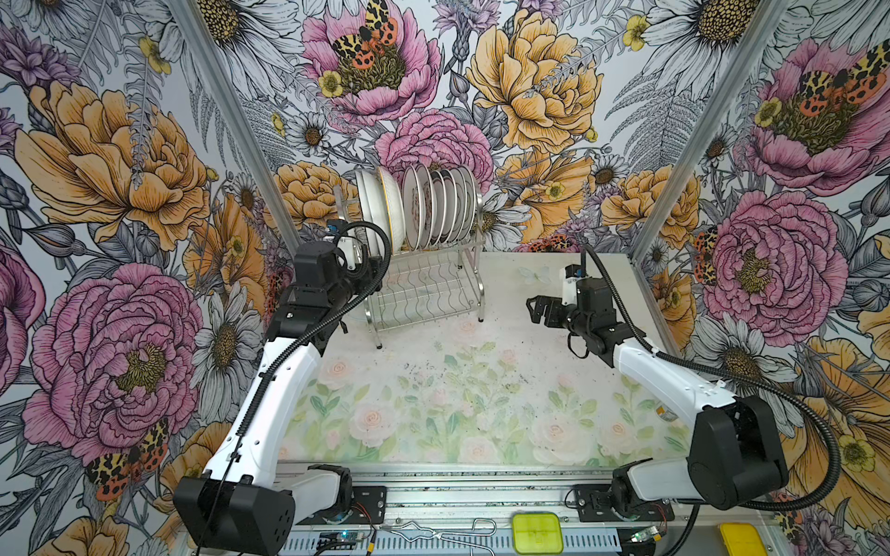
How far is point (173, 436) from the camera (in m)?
0.71
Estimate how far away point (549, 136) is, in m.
0.95
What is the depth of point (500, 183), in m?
1.06
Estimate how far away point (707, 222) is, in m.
0.94
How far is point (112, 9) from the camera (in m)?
0.58
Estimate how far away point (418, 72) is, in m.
0.84
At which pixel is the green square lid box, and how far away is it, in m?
(534, 533), 0.705 m
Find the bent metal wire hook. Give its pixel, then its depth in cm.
(410, 531), 72.7 cm
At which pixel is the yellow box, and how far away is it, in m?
(740, 539), 0.707 m
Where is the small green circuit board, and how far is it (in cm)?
(333, 536), 72.5 cm
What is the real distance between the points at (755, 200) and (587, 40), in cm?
52.1
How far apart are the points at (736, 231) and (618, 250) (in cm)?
44.8
